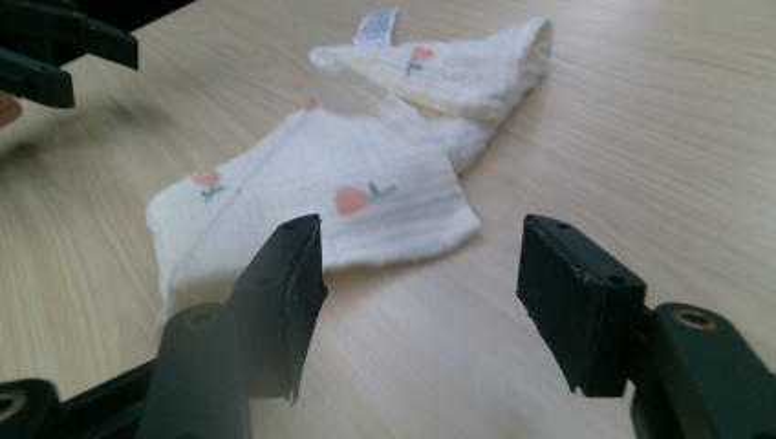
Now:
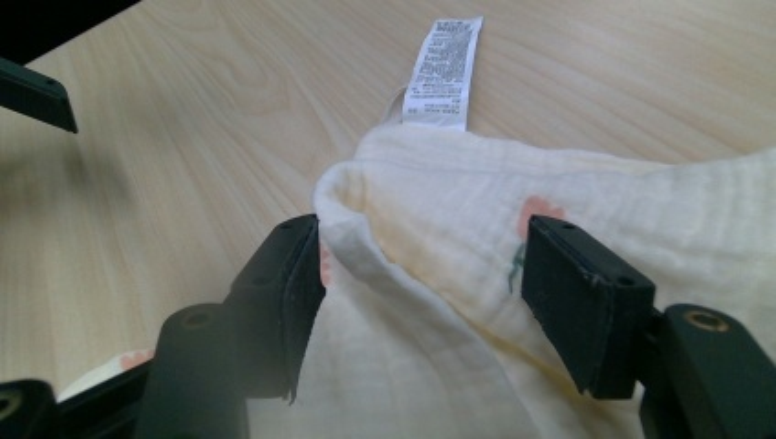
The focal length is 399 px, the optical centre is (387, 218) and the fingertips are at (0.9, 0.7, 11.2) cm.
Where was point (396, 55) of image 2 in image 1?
[345, 31]
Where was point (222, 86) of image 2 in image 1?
[229, 59]
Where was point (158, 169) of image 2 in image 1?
[190, 103]
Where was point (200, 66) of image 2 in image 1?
[210, 51]
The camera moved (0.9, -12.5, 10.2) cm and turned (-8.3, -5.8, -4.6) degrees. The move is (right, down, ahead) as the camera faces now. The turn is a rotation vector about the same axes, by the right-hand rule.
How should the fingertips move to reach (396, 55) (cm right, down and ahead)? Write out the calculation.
Same point in image 1: (345, 31)
Lens distortion: small
Without the rotation = (345, 31) rotated by (8.3, 5.8, 4.6) degrees = (403, -46)
Parallax in y = -46 − 55 = -101 px
Pixels from centre = -46 − 218 = -264 px
Depth = (focal length × move down − pixels from centre × move ahead) ÷ parallax = (399 × (-12.5) − (-264) × 10.2) ÷ (-101) = (-4987.5 − (-2692.8)) ÷ (-101) = -2294.7 ÷ (-101) = 22.7 cm
Right of the camera = (x − centre x) × depth ÷ focal length = (396 − 387) × 22.7 ÷ 399 = 0.5 cm
Down from the camera = (y − centre y) × depth ÷ focal length = (55 − 218) × 22.7 ÷ 399 = -9.3 cm
Offset = (right, down, depth) − fingertips = (0.5, -9.3, 22.7) − (0.9, 0.7, 11.2) = (-0.4, -10.0, 11.5) cm
If I closed now, would that point be between the fingertips? no
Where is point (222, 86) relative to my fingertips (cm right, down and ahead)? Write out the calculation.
Same point in image 1: (229, 59)
Lens distortion: small
Without the rotation = (229, 59) rotated by (8.3, 5.8, 4.6) degrees = (280, -17)
Parallax in y = -17 − 86 = -103 px
Pixels from centre = -17 − 218 = -235 px
Depth = (focal length × move down − pixels from centre × move ahead) ÷ parallax = (399 × (-12.5) − (-235) × 10.2) ÷ (-103) = (-4987.5 − (-2397)) ÷ (-103) = -2590.5 ÷ (-103) = 25.2 cm
Right of the camera = (x − centre x) × depth ÷ focal length = (222 − 387) × 25.2 ÷ 399 = -10.4 cm
Down from the camera = (y − centre y) × depth ÷ focal length = (86 − 218) × 25.2 ÷ 399 = -8.3 cm
Offset = (right, down, depth) − fingertips = (-10.4, -8.3, 25.2) − (0.9, 0.7, 11.2) = (-11.3, -9.0, 14.0) cm
If I closed now, would that point be between the fingertips? no
